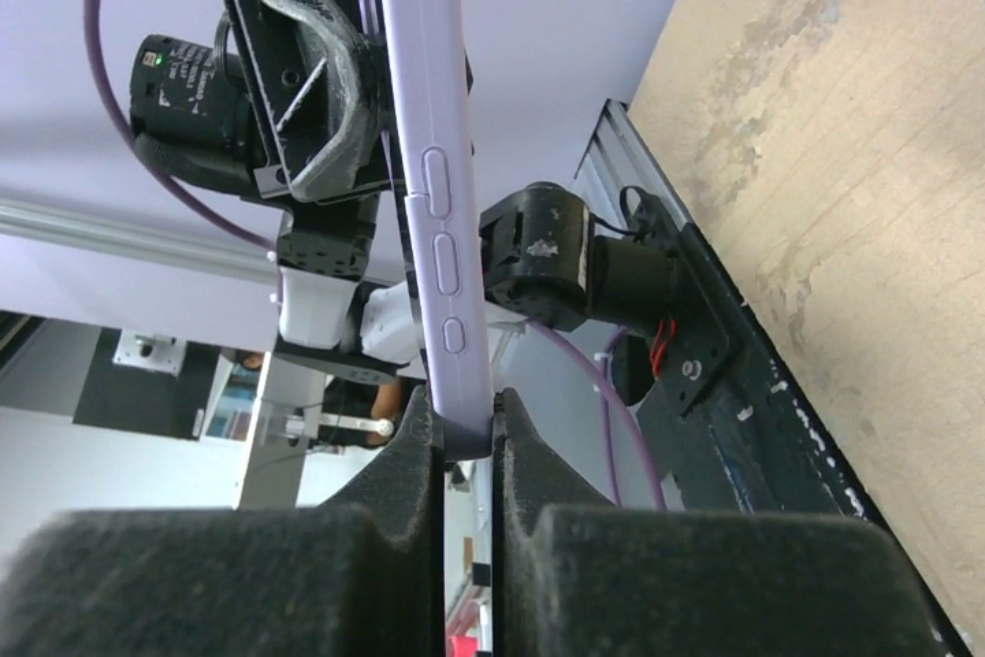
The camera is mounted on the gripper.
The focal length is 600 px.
Prompt: Estimate the distance from the camera to the lilac phone case @ x=443, y=274. Answer in cm. Reply in plain English.
Response: Along the camera's viewing axis, the lilac phone case @ x=443, y=274 is 9.8 centimetres out.

